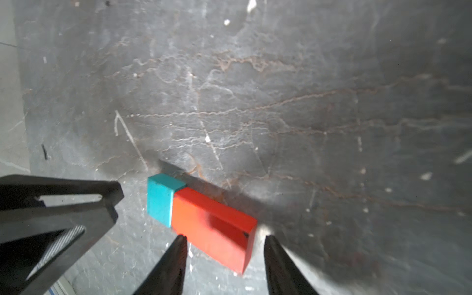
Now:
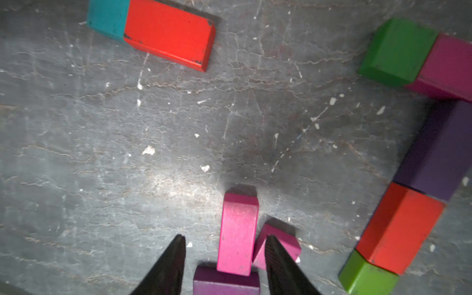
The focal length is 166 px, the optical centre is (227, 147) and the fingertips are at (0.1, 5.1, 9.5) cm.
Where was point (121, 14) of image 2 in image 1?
[167, 210]
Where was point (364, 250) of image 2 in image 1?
out of view
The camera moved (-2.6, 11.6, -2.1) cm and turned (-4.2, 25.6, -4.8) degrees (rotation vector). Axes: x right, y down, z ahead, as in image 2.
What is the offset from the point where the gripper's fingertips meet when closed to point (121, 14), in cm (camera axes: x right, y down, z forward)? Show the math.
In image 1: (167, 210)
Lens distortion: small
With the camera's turn undone = (167, 210) rotated by (4.2, -25.6, 4.8) degrees = (55, 205)
Parallax in y = 205 - 14 = 191 px
Pixels from centre = 205 - 147 = 58 px
Depth = (focal length * move down - pixels from centre * move ahead) / parallax = (166 * 11.6 - 58 * (-2.1)) / 191 = (1925.6 - (-121.8)) / 191 = 2047.4 / 191 = 10.7 cm
Right of the camera ~ -6.9 cm
Down from the camera ~ -8.1 cm
From the fingertips = (right, down, depth) - fingertips = (-6.9, -8.1, 10.7) - (0.1, 5.1, 9.5) = (-7.0, -13.2, 1.2) cm
Would the fingertips close on that exact spot? no
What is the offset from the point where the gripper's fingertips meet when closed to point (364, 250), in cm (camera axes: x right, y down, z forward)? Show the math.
In image 1: out of view, so can't triangulate
Estimated depth ~ 13.5 cm
Right of the camera ~ 11.3 cm
Down from the camera ~ 7.8 cm
From the fingertips = (right, down, depth) - fingertips = (11.3, 7.8, 13.5) - (0.1, 5.1, 9.5) = (11.2, 2.7, 4.0) cm
Would the fingertips close on that exact spot? no
